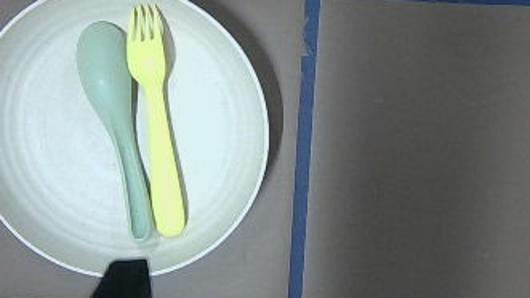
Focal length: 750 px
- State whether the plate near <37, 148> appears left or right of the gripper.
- Left.
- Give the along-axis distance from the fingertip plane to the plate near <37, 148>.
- 34.3 centimetres.
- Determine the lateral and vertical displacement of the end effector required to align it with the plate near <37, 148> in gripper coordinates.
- 21.4 centimetres left, 7.0 centimetres down.
